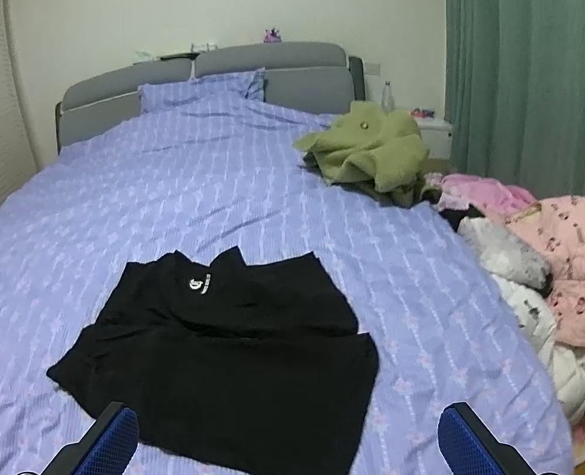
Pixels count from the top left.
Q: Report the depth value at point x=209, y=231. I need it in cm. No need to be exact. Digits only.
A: 87
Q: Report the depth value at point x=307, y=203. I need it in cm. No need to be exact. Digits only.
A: 97
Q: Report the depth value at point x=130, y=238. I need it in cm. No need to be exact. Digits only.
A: 87
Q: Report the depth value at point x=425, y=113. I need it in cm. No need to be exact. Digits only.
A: 223
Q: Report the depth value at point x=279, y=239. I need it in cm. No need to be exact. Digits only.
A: 83
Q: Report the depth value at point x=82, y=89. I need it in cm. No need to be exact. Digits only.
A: 190
